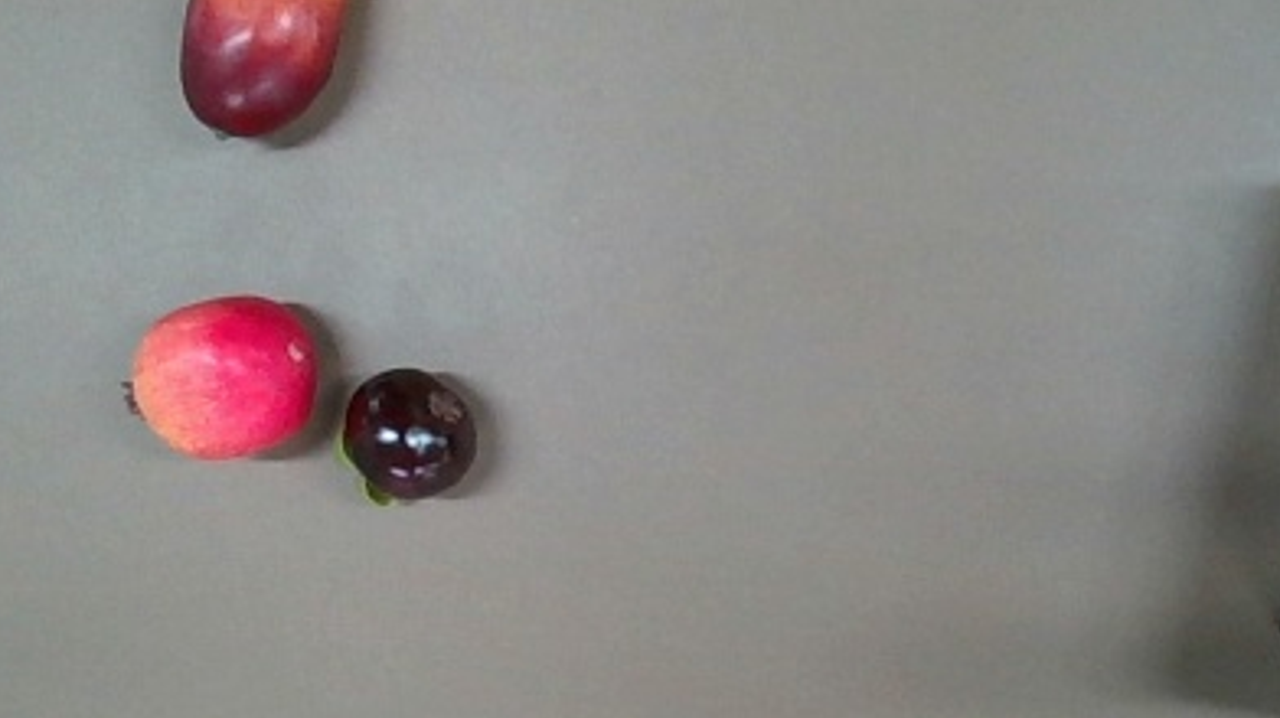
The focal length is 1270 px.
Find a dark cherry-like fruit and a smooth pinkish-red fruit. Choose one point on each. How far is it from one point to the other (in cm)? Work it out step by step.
Dark cherry-like fruit: at (406, 442), depth: about 56.8 cm
Smooth pinkish-red fruit: at (223, 370), depth: about 55.1 cm
Difference in the image plane: about 8.2 cm
Depth difference = 56.8 - 55.1 = 1.7 cm
Straight-line distance = sqrt(difference in the image plane^2 + depth difference^2) = sqrt(8.2^2 + 1.7^2) = 8.4 cm
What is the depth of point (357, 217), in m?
0.606
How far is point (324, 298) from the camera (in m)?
0.611
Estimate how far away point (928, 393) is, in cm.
60.5
